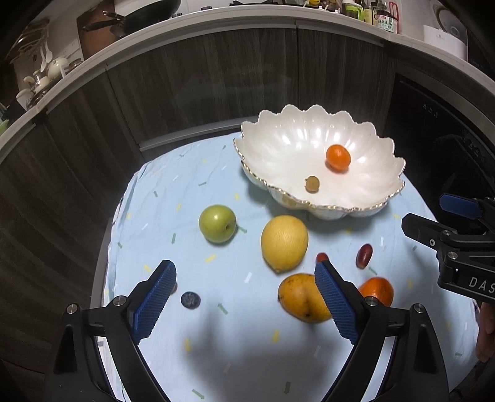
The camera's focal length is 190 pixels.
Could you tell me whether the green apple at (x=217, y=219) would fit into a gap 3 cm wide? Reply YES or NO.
NO
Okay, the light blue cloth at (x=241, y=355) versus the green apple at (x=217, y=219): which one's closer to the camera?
the light blue cloth
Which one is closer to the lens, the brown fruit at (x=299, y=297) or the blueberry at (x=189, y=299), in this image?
the brown fruit
